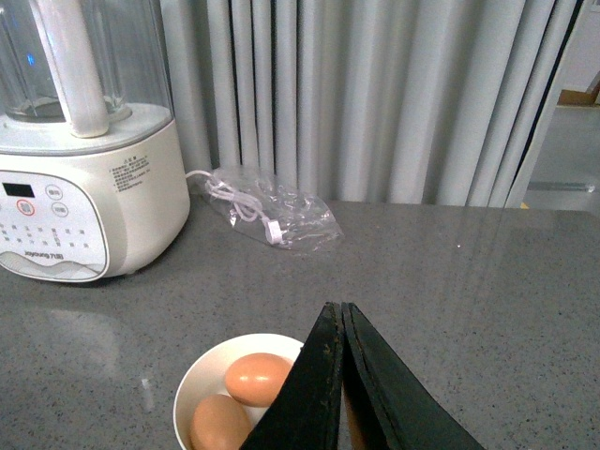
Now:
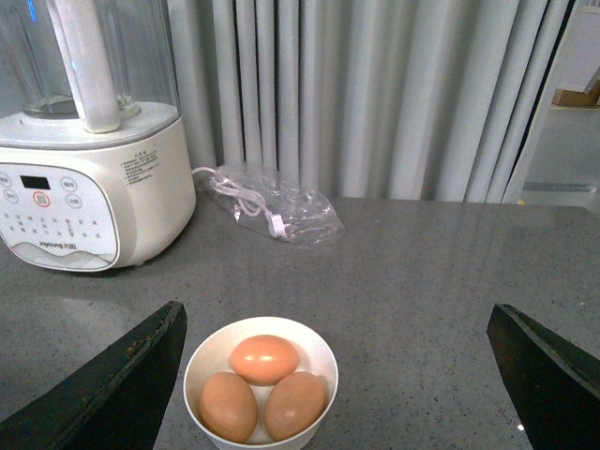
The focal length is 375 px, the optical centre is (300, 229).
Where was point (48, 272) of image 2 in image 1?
[34, 282]
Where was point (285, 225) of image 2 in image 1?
[282, 232]
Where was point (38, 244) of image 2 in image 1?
[24, 253]
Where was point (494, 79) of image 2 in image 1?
[498, 80]
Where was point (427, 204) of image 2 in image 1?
[429, 209]
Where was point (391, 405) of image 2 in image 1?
hidden
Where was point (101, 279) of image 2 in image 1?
[90, 290]
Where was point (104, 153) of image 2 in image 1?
[92, 159]
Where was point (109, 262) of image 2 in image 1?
[98, 273]
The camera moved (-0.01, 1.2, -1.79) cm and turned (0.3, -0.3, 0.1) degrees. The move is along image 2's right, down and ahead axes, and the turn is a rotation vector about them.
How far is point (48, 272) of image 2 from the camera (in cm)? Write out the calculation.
Same point in image 1: (34, 282)
Lens distortion: small
Corrected for the turn = (34, 282) rotated by (-0.3, 0.3, -0.1) degrees = (37, 284)
Disparity in y = 284 − 272 = 12 px
Pixels from centre = 284 − 229 = 55 px
Depth = (focal length × move down − pixels from centre × move ahead) / disparity = (375 × 1.2 − 55 × (-1.79)) / 12 = (450 − (-98.45)) / 12 = 548.45 / 12 = 45.7 cm
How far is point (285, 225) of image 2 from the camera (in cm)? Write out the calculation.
Same point in image 1: (282, 232)
Lens distortion: small
Corrected for the turn = (282, 232) rotated by (-0.3, 0.3, -0.1) degrees = (284, 234)
Disparity in y = 234 − 225 = 9 px, too small to triangulate
Estimated depth ≈ 53.2 cm
